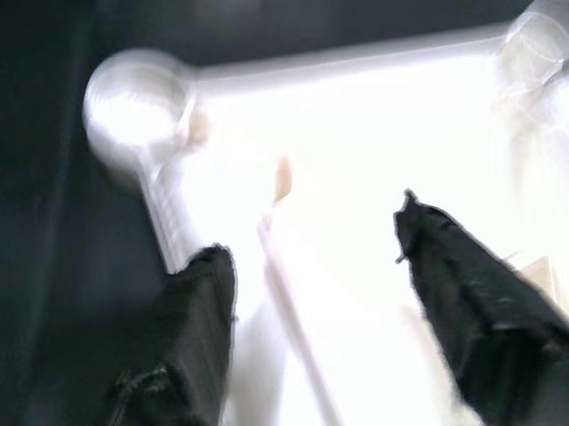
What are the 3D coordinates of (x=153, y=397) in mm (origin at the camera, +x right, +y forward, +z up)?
(-21, 58, -31)

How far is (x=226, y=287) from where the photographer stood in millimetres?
93

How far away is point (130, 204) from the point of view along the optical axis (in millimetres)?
179

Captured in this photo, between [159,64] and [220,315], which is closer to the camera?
[220,315]

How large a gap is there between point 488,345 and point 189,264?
0.215 feet

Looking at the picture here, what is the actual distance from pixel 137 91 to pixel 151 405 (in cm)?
18.1

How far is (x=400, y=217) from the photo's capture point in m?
0.10

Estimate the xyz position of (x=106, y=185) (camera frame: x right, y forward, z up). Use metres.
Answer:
(-0.089, 0.178, 0.011)

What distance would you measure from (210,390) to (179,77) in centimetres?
18.4

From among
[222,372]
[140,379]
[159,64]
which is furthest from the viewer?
[159,64]

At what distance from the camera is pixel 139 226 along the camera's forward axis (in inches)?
6.98

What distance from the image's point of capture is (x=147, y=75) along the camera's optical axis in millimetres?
203

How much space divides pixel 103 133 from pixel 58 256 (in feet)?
0.22

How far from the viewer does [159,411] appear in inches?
2.32

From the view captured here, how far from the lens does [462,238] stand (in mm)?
80

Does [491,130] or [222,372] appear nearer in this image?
[222,372]

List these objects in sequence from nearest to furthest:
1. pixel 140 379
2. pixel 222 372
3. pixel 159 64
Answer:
1. pixel 140 379
2. pixel 222 372
3. pixel 159 64

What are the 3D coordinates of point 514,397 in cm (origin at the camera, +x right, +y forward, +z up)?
(3.9, 6.1, -3.2)

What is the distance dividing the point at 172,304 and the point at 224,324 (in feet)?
0.07

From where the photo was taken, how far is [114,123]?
0.19 meters

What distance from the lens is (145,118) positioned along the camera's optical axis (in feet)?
0.64

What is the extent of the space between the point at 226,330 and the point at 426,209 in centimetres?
5.9

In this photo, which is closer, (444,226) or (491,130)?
(444,226)
